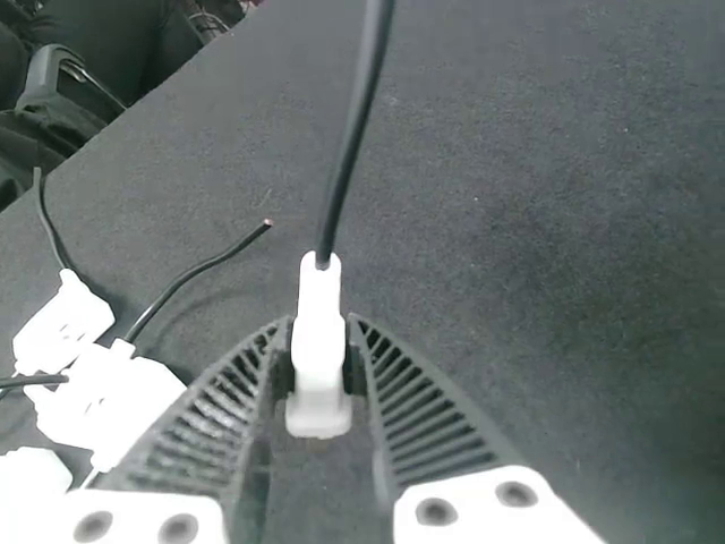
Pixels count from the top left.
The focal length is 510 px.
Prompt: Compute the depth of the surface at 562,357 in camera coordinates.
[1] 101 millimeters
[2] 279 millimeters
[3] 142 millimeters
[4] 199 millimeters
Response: 4

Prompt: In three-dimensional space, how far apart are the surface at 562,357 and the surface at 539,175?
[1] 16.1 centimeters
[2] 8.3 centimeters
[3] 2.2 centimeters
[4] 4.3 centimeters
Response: 2

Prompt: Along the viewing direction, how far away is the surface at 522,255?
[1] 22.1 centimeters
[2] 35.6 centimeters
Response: 1

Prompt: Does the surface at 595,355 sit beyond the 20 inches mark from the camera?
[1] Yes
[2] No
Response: 2

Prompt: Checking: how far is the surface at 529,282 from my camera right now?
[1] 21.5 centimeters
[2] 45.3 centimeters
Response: 1

